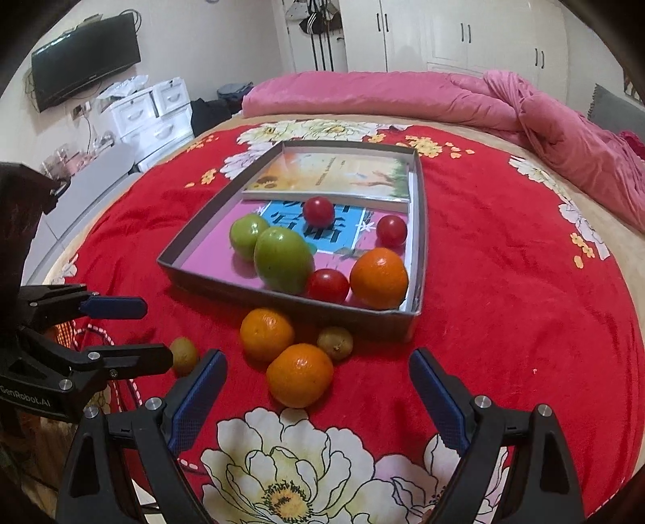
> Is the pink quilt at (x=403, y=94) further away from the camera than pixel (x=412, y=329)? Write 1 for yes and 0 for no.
1
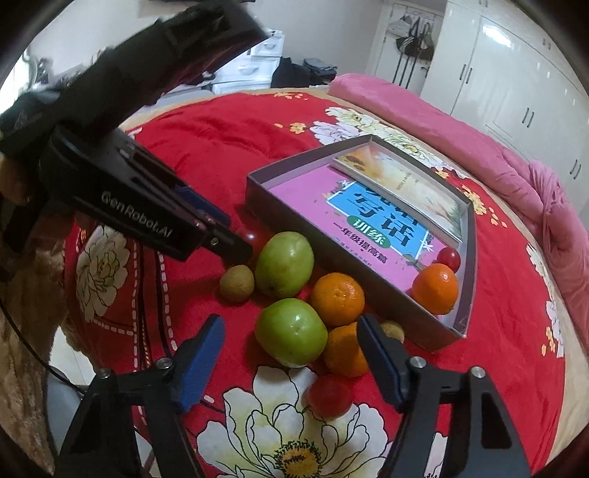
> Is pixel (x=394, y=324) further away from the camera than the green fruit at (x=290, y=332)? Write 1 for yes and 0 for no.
1
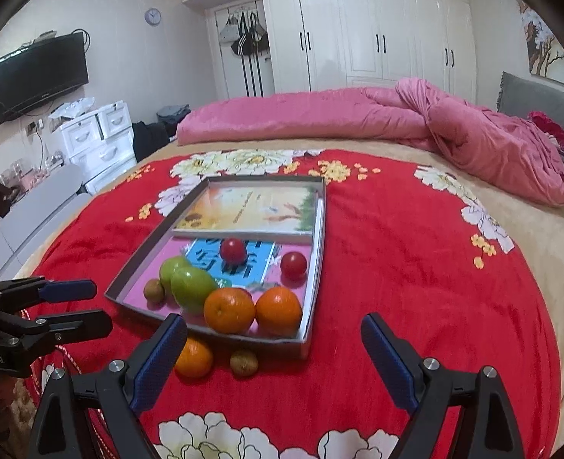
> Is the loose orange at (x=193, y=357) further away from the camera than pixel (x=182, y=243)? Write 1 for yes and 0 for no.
0
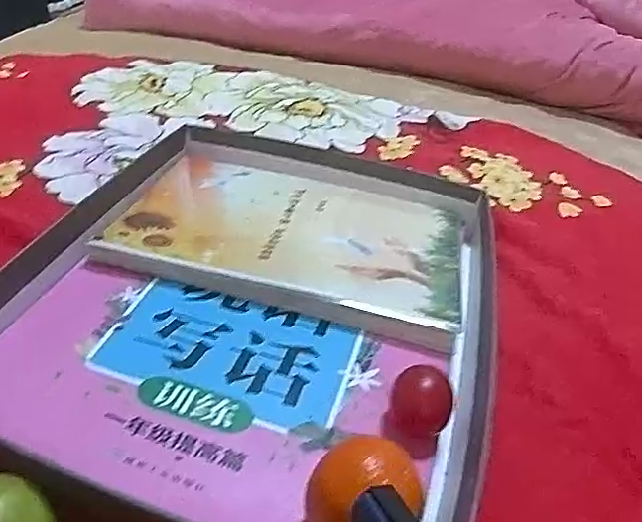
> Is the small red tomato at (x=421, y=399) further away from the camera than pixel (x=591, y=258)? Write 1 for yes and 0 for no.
0
